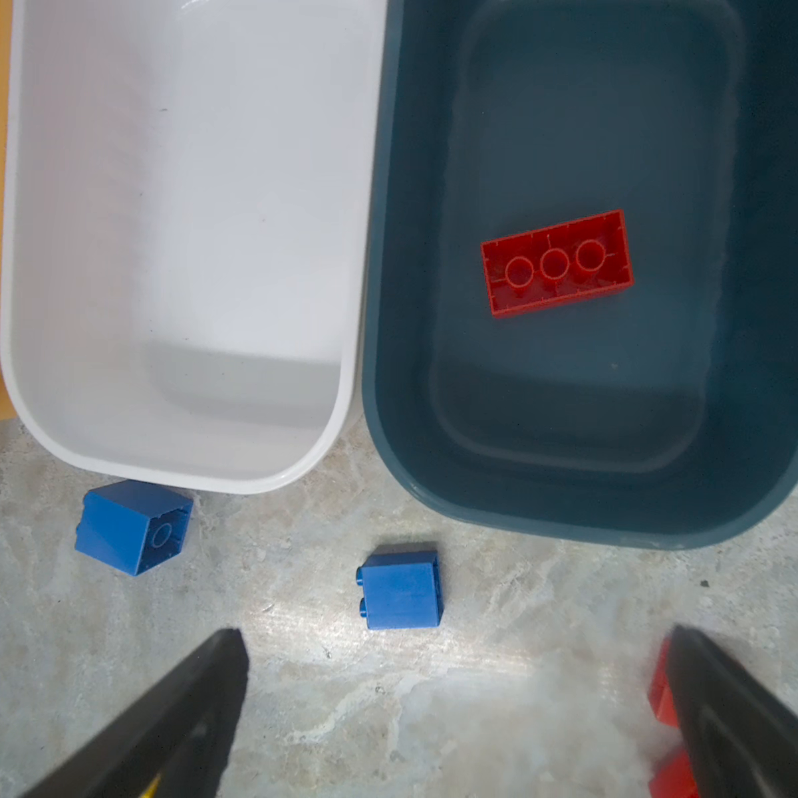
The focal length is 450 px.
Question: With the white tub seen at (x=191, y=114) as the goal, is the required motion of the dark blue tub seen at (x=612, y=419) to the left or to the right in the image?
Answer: left

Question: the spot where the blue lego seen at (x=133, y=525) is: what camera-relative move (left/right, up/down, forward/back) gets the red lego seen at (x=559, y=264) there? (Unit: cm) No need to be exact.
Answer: 21 cm to the left / 12 cm down / 2 cm forward

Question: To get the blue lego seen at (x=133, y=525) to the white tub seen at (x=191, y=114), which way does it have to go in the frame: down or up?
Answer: up

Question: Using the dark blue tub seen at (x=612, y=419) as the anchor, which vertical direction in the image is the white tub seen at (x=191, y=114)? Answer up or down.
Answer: up

